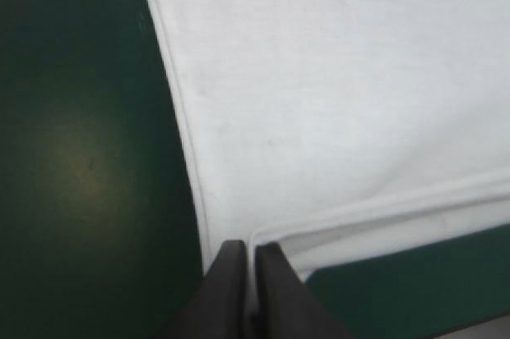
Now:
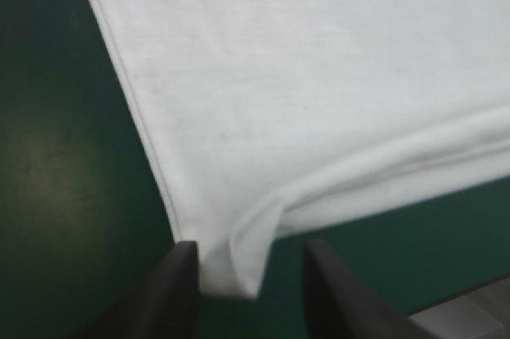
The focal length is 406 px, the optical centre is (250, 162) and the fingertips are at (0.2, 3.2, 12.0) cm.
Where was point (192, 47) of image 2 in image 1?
[245, 52]
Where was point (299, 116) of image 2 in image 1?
[352, 128]
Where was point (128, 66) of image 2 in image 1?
[178, 66]
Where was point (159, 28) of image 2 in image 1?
[213, 31]
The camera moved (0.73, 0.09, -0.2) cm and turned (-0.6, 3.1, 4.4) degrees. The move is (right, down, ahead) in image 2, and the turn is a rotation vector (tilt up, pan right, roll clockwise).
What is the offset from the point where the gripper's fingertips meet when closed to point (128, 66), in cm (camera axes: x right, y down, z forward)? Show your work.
In image 1: (178, 66)
Lens distortion: small
Corrected for the turn = (178, 66) rotated by (0.6, -3.1, -4.4) degrees = (147, 67)
Disparity in x = 147 - 128 = 19 px
Pixels from centre = 147 - 250 = -103 px
Depth = (focal length * move right - pixels from centre * move ahead) / disparity = (406 * 0.73 - (-103) * (-0.2)) / 19 = (296.38 - 20.6) / 19 = 275.78 / 19 = 14.5 cm
Right of the camera = (x - centre x) * depth / focal length = (128 - 250) * 14.5 / 406 = -4.4 cm
Down from the camera = (y - centre y) * depth / focal length = (66 - 162) * 14.5 / 406 = -3.4 cm
Offset = (right, down, depth) - fingertips = (-4.4, -3.4, 14.5) - (0.2, 3.2, 12.0) = (-4.6, -6.6, 2.5) cm
Between the fingers? no
